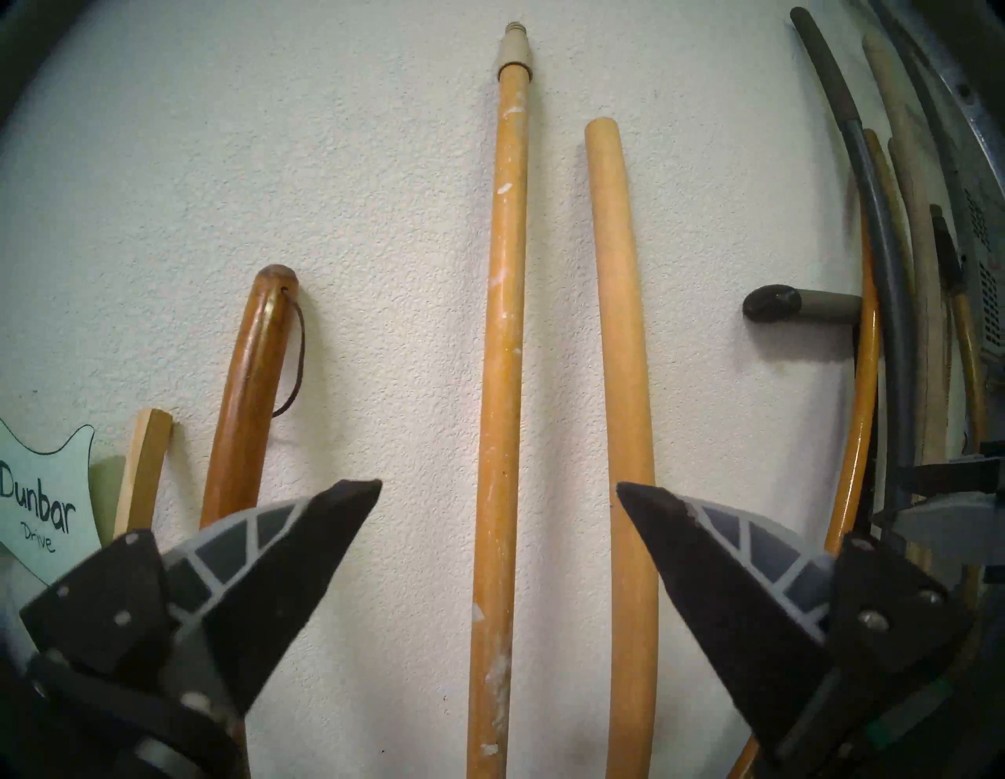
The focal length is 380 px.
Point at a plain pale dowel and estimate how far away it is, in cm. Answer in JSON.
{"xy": [619, 325], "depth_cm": 26.2}
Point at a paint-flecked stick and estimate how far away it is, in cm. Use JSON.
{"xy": [502, 325], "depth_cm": 22.9}
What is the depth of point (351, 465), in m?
0.285
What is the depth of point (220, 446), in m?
0.201
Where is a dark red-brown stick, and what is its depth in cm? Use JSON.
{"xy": [245, 380], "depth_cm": 21.6}
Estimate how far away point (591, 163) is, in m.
0.297
